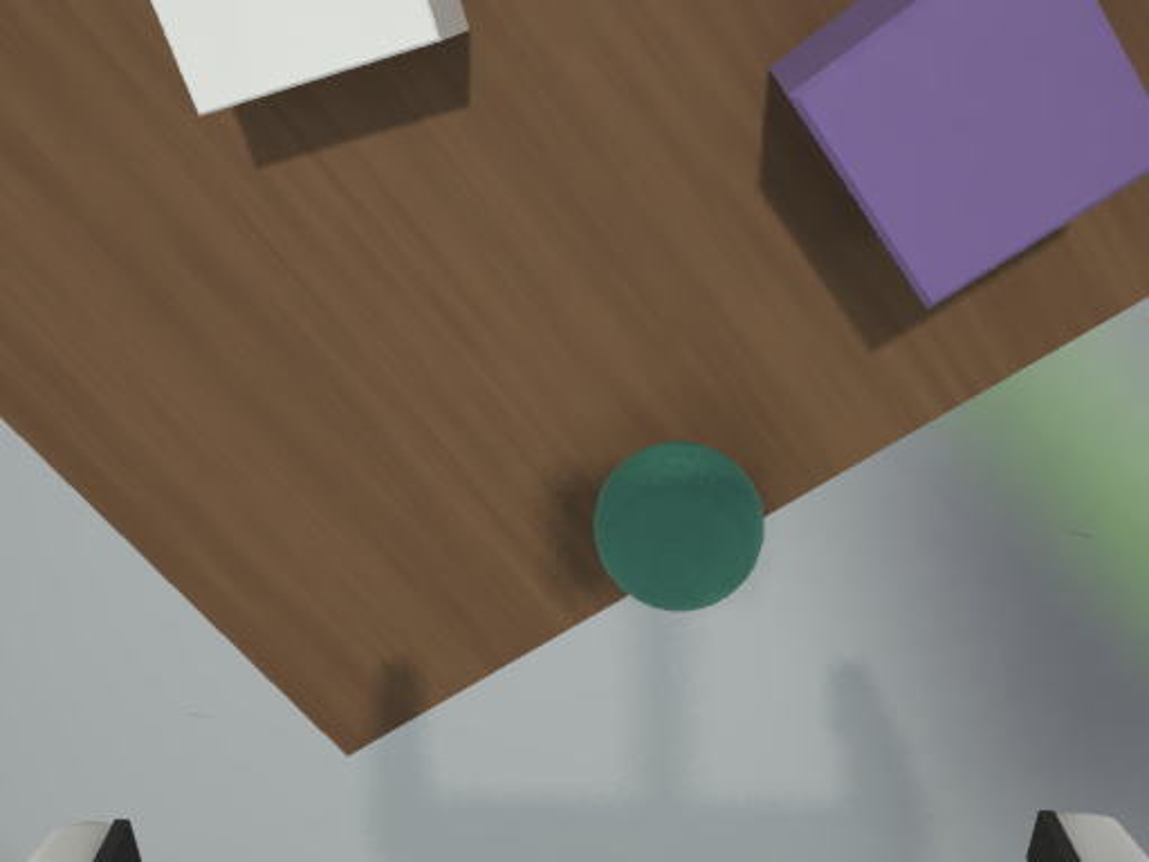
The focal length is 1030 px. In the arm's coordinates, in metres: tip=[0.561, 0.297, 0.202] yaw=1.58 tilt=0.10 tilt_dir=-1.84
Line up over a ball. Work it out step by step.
Ball: pixel (678, 526)
Going straight down, the gripper lands at: (635, 389)
Offset right in the picture ≈ 0.011 m
Offset up in the picture ≈ -0.016 m
Picture right, in the arm's axes = (cos(yaw), sin(yaw)) = (cos(1.58), sin(1.58)) = (-0.009, 1.000)
Picture up, in the arm's axes = (-sin(yaw), cos(yaw)) = (-1.000, -0.009)
Move = offset right × picture right + offset up × picture up = 0.011 × (-0.009, 1.000) + (-0.016) × (-1.000, -0.009) = (0.016, 0.011) m
Goal = tip + move = (0.561, 0.297) + (0.016, 0.011) = (0.577, 0.308) m
Distance to move = √(0.016² + 0.011²) = 0.019 m
Lined up already (within 0.02 m)? 0.019 < 0.02, so yes
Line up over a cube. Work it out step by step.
Cube: pixel (970, 124)
Going straight down, the gripper lands at: (635, 389)
Offset right in the picture ≈ 0.057 m
Offset up in the picture ≈ 0.069 m
Picture right, in the arm's axes = (cos(yaw), sin(yaw)) = (cos(1.58), sin(1.58)) = (-0.009, 1.000)
Picture up, in the arm's axes = (-sin(yaw), cos(yaw)) = (-1.000, -0.009)
Move = offset right × picture right + offset up × picture up = 0.057 × (-0.009, 1.000) + 0.069 × (-1.000, -0.009) = (-0.070, 0.056) m
Goal = tip + move = (0.561, 0.297) + (-0.070, 0.056) = (0.491, 0.353) m
Distance to move = √((-0.070)² + 0.056²) = 0.090 m
Lined up already (within 0.02 m)? 0.090 ≥ 0.02, so no
